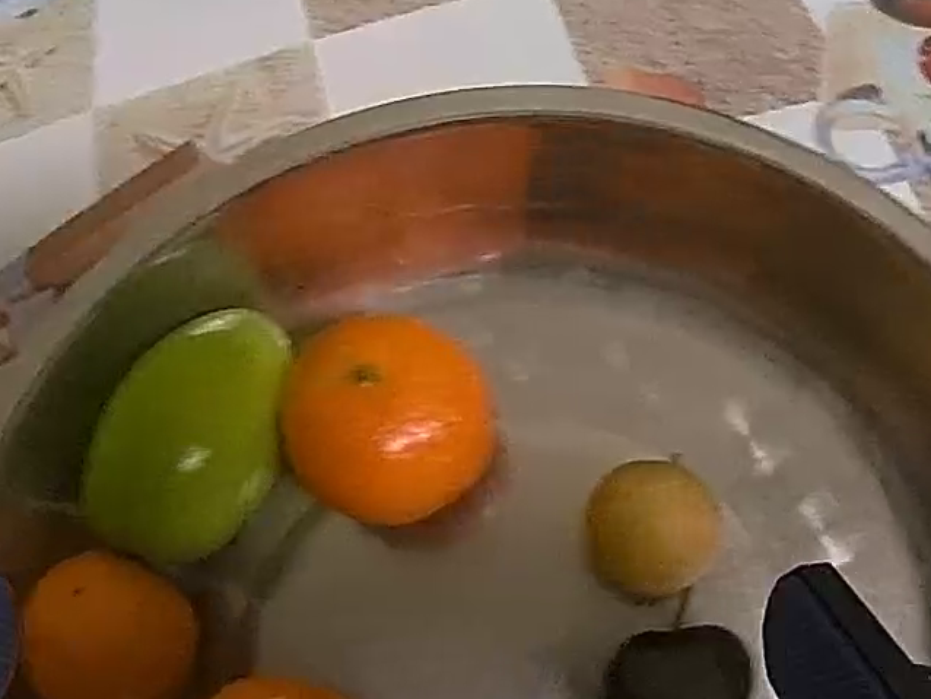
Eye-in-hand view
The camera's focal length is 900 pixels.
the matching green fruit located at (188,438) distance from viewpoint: 16.6 centimeters.
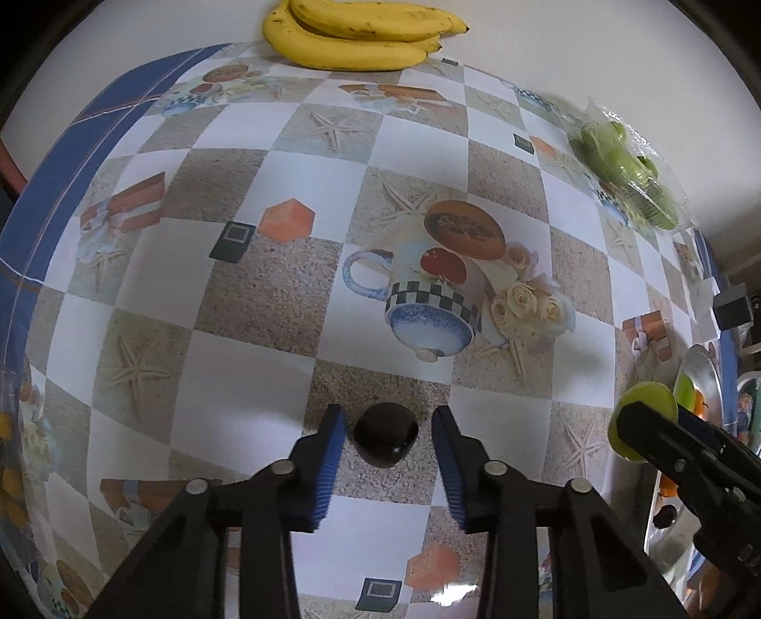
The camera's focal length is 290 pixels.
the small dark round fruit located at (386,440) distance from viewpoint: 10.7 centimeters.
